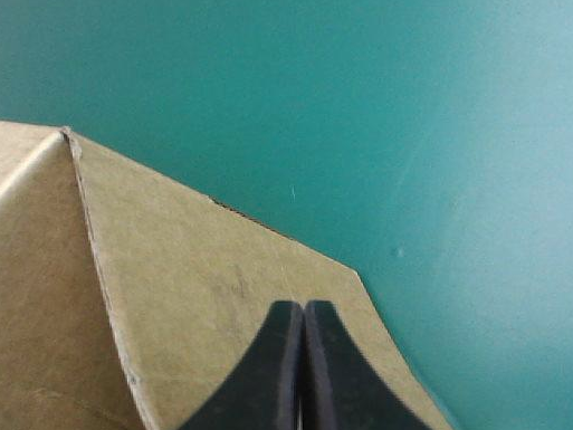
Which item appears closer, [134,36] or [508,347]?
[508,347]

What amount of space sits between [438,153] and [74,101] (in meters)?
0.314

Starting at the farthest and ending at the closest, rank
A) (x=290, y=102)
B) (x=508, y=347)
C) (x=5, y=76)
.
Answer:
1. (x=5, y=76)
2. (x=290, y=102)
3. (x=508, y=347)

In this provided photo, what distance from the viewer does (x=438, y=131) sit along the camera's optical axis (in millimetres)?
295

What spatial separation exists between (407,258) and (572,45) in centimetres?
13.4

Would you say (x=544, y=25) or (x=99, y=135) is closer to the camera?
(x=544, y=25)

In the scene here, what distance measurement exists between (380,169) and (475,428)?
0.137 metres

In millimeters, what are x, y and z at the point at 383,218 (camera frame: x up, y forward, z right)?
(-2, 299, 53)

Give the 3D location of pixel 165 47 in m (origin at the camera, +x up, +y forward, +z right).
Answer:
(0.128, 0.421, -0.092)

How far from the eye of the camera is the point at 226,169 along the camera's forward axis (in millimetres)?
364

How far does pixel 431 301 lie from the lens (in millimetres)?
276

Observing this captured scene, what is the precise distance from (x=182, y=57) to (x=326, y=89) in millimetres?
131

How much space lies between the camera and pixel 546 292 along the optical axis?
0.251m

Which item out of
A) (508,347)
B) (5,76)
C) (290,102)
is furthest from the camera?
(5,76)

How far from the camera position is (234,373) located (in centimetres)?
8.9

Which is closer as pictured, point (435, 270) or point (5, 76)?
point (435, 270)

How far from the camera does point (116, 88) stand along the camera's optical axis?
0.438 m

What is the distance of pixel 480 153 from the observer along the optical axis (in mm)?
281

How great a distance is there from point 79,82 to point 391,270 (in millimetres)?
318

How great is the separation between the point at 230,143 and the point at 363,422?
305mm

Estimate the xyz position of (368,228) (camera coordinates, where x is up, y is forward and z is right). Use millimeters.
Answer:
(-7, 302, 45)

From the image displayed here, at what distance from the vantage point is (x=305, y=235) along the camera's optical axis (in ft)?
1.058

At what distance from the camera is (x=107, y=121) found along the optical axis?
0.435 m
